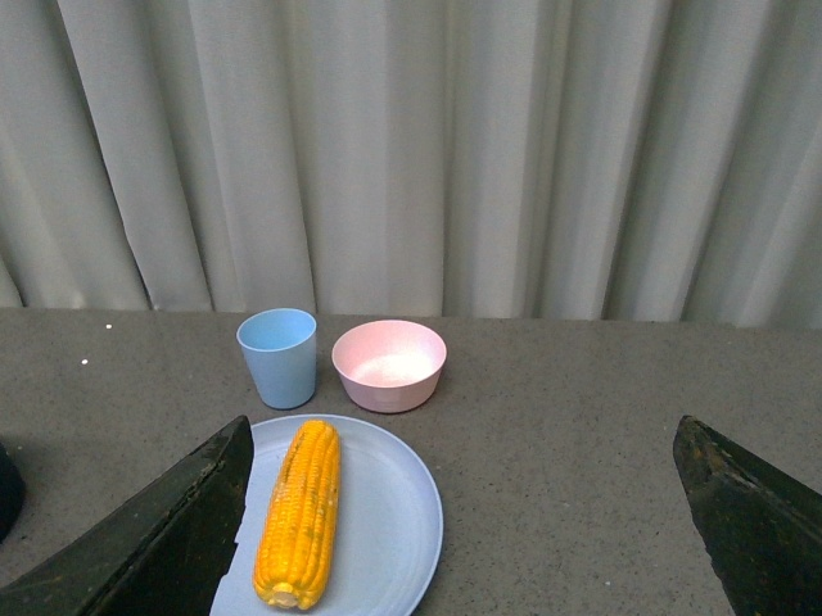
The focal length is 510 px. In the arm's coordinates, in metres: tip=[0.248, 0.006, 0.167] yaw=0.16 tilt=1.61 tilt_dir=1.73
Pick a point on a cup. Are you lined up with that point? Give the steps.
Cup: at (292, 384)
Spot straight below the gripper: below the picture
Offset right in the picture ≈ -0.133 m
Offset up in the picture ≈ 0.338 m
Picture right, in the arm's axes = (cos(yaw), sin(yaw)) = (cos(0.16), sin(0.16)) = (0.987, 0.159)
Picture up, in the arm's axes = (-sin(yaw), cos(yaw)) = (-0.159, 0.987)
Move = offset right · picture right + offset up · picture up = -0.133 · (0.987, 0.159) + 0.338 · (-0.159, 0.987) = (-0.185, 0.312) m
Target = tip + move = (0.248, 0.006) + (-0.185, 0.312) = (0.063, 0.318) m
Distance to move = √((-0.185)² + 0.312²) = 0.363 m
Lined up (within 0.02 m)? 0.363 ≥ 0.02, so no
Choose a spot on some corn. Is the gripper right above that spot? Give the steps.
Corn: at (292, 565)
Spot straight below the gripper: below the picture
Offset right in the picture ≈ -0.089 m
Offset up in the picture ≈ 0.132 m
Picture right, in the arm's axes = (cos(yaw), sin(yaw)) = (cos(0.16), sin(0.16)) = (0.987, 0.159)
Picture up, in the arm's axes = (-sin(yaw), cos(yaw)) = (-0.159, 0.987)
Move = offset right · picture right + offset up · picture up = -0.089 · (0.987, 0.159) + 0.132 · (-0.159, 0.987) = (-0.109, 0.116) m
Target = tip + move = (0.248, 0.006) + (-0.109, 0.116) = (0.139, 0.122) m
Distance to move = √((-0.109)² + 0.116²) = 0.159 m
Lined up (within 0.02 m)? 0.159 ≥ 0.02, so no
